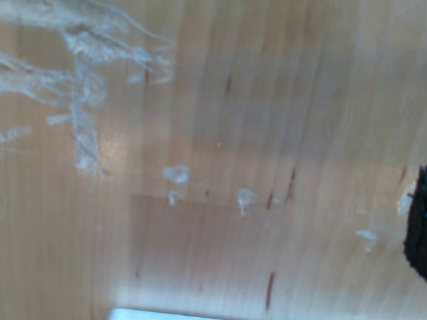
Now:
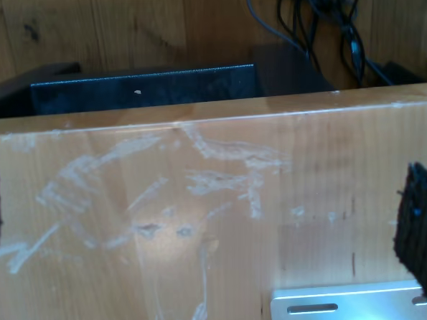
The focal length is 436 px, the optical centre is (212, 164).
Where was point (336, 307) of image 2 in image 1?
out of view
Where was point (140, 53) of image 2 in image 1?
out of view
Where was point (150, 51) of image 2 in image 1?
out of view
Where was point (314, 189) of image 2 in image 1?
[217, 134]
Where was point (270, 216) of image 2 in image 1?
[117, 173]
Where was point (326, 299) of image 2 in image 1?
out of view
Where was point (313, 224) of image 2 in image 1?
[204, 206]
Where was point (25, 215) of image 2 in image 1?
out of view
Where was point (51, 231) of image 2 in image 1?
out of view
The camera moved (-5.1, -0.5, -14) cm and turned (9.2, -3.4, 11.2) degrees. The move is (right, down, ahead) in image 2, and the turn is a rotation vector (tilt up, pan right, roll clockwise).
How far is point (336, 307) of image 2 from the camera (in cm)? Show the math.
In image 1: out of view, so can't triangulate
Estimated depth ≈ 27.3 cm
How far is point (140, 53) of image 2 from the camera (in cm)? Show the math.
In image 1: out of view, so can't triangulate
Estimated depth ≈ 82.7 cm
